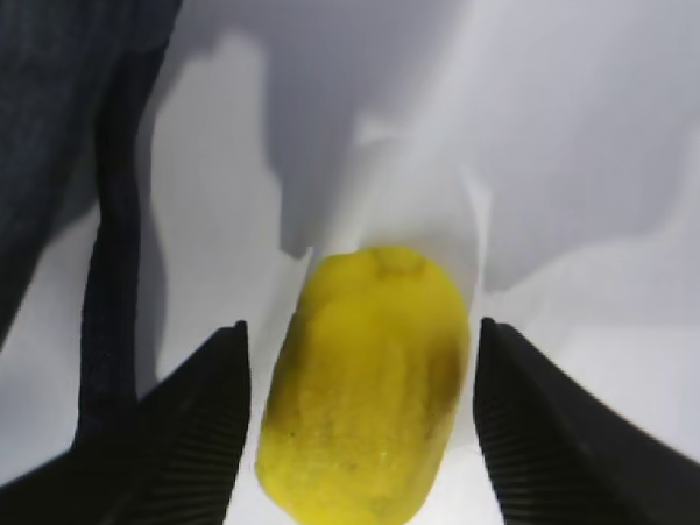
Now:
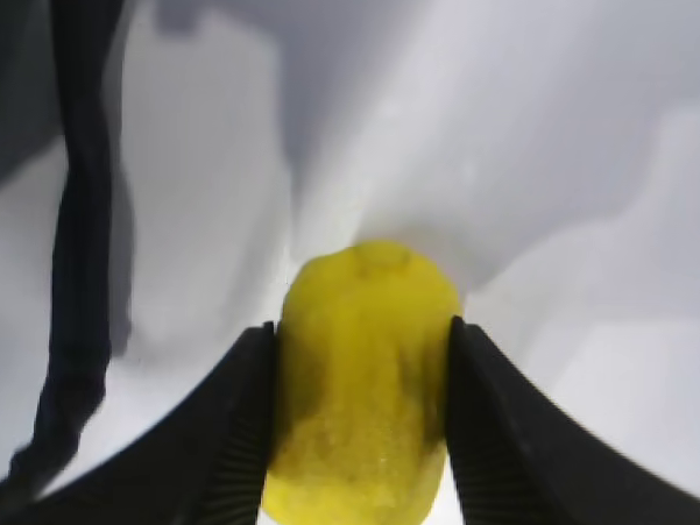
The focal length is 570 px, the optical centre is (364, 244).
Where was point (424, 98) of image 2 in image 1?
[430, 158]
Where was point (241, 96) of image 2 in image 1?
[258, 156]
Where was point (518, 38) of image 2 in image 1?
[518, 103]
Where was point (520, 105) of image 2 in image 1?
[521, 164]
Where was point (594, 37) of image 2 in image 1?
[589, 102]
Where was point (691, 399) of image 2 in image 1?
[698, 449]
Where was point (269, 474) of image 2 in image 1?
moved
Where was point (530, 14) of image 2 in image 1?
[528, 81]
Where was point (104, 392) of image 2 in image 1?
hidden
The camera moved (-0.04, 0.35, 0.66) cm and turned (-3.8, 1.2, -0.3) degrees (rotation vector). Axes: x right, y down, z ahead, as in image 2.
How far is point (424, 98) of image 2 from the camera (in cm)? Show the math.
Match in image 1: (430, 158)
Lens distortion: small
With the camera's turn undone = (430, 158) rotated by (3.8, -1.2, 0.3) degrees = (419, 119)
Shift in y = 119 - 98 = 21 px
Pixels from centre = 119 - 244 = -125 px
Depth = (focal length × move down - pixels from centre × move ahead) / shift = (570 × 0.35 - (-125) × 0.66) / 21 = (199.5 - (-82.5)) / 21 = 282 / 21 = 13.4 cm
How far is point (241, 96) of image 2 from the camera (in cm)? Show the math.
Match in image 1: (258, 156)
Lens distortion: small
With the camera's turn undone = (258, 156) rotated by (3.8, -1.2, 0.3) degrees = (245, 116)
Shift in y = 116 - 96 = 20 px
Pixels from centre = 116 - 244 = -128 px
Depth = (focal length × move down - pixels from centre × move ahead) / shift = (570 × 0.35 - (-128) × 0.66) / 20 = (199.5 - (-84.48)) / 20 = 283.98 / 20 = 14.2 cm
